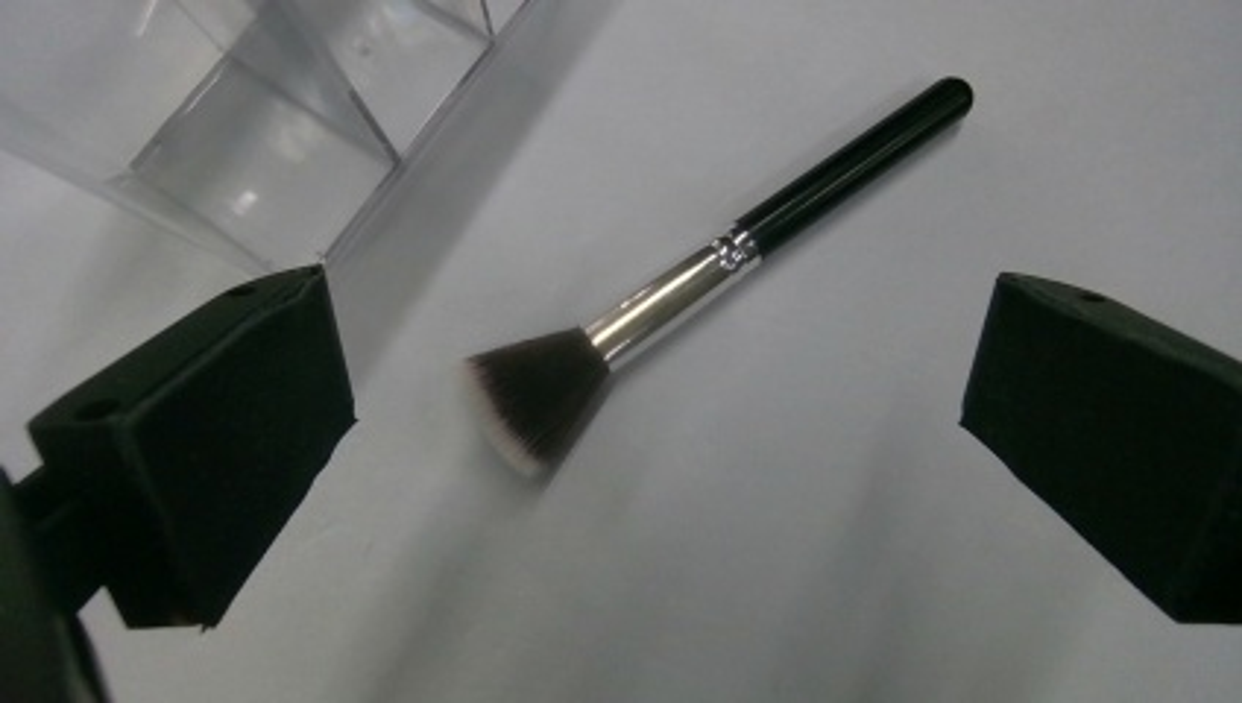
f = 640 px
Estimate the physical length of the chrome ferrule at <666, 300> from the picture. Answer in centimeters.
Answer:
4.6 cm.
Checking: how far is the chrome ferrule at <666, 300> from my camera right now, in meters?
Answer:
Close to 0.152 m.
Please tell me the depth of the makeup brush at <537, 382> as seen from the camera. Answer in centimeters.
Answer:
14.0 cm from the camera.
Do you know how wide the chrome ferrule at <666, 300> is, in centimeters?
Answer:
It's about 1.1 cm across.
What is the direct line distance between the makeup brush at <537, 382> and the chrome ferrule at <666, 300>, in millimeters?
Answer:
Roughly 37 mm in a straight line.
